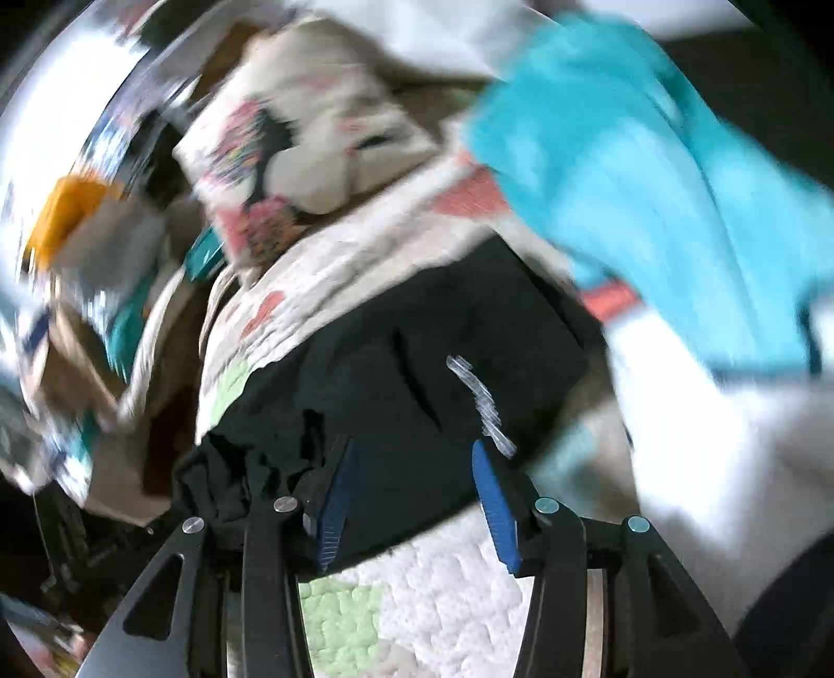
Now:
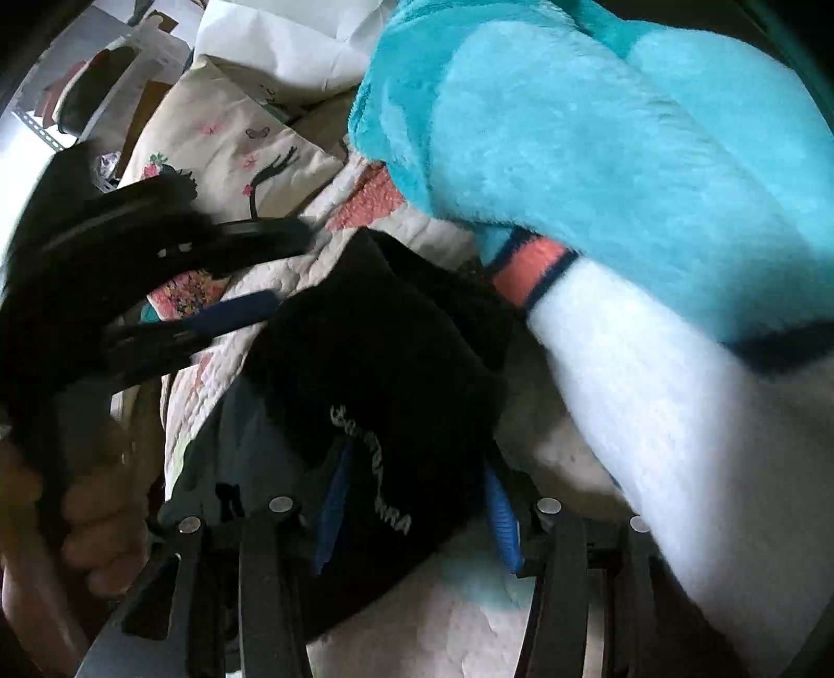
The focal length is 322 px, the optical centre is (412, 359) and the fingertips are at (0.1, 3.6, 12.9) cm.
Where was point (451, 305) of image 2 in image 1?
[559, 307]
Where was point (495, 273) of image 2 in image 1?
[588, 295]
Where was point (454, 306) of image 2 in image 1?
[561, 309]
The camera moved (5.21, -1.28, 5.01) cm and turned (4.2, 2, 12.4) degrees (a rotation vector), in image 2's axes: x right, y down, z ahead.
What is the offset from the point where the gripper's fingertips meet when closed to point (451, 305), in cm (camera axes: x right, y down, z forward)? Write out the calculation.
Match in image 1: (559, 307)
Lens distortion: too large to triangulate
Depth ≈ 12.4 cm
Right of the camera = (x - centre x) * depth / focal length = (451 - 412) * 12.4 / 322 = 1.5 cm
Down from the camera = (y - centre y) * depth / focal length = (305 - 359) * 12.4 / 322 = -2.1 cm
Offset = (right, down, depth) - fingertips = (1.5, -2.1, 12.4) - (0.1, 3.6, 12.9) = (1.4, -5.7, -0.5) cm
If I closed now, would that point be between the fingertips? no
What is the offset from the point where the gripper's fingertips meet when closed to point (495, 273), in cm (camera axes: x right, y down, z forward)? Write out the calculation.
Match in image 1: (588, 295)
Lens distortion: too large to triangulate
Depth ≈ 12.2 cm
Right of the camera ≈ 3.3 cm
Down from the camera ≈ -3.4 cm
Offset = (right, down, depth) - fingertips = (3.3, -3.4, 12.2) - (0.1, 3.6, 12.9) = (3.2, -7.0, -0.7) cm
If I closed now, would that point be between the fingertips? no
